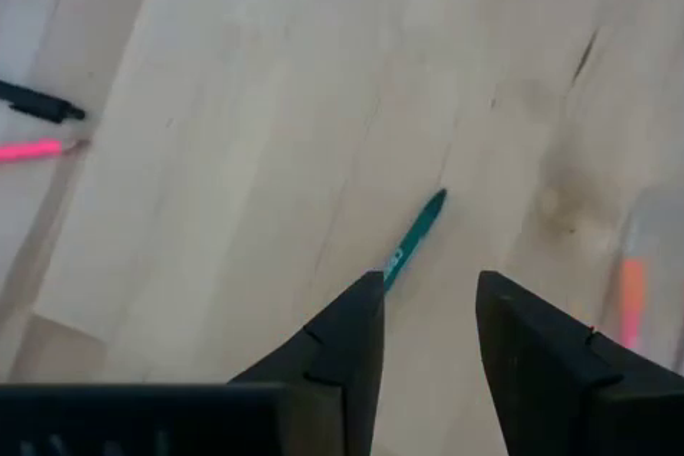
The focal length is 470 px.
**Question:** For an arm entering from the left edge of the camera's view, which of the pink pencil at pixel x=46, y=148 or the dark green pen at pixel x=430, y=213 is first in line?
**Answer:** the pink pencil

**Question:** Would the centre of the photo get closer to the pink pencil at pixel x=46, y=148 if the pink pencil at pixel x=46, y=148 were nudged slightly rightward?
**Answer:** yes

